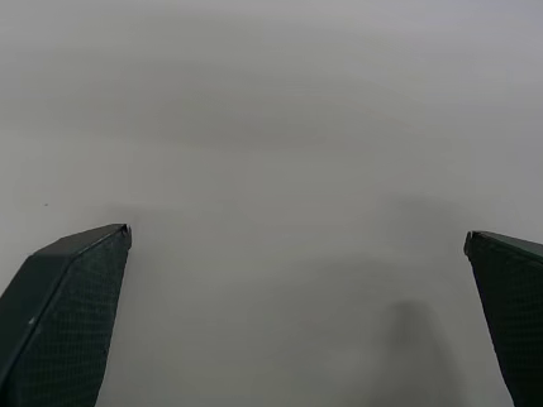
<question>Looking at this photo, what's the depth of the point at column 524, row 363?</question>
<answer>Maybe 78 mm.</answer>
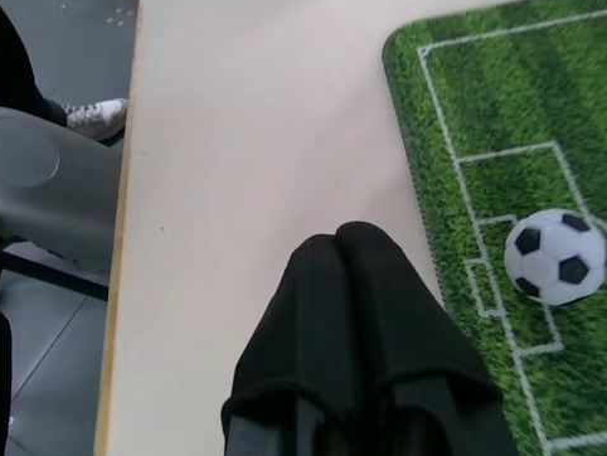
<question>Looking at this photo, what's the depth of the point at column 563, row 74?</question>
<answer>Maybe 160 mm.</answer>
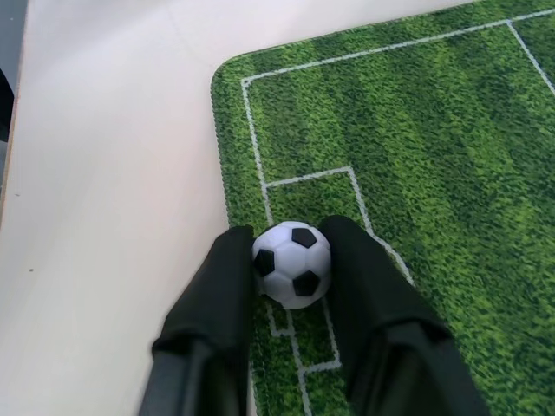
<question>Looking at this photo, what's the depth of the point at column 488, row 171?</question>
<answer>Maybe 108 mm.</answer>
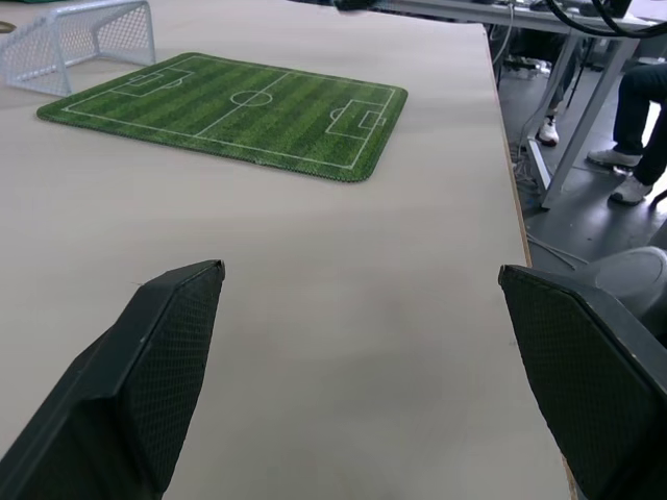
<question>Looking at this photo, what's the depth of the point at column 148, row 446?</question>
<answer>Maybe 62 mm.</answer>
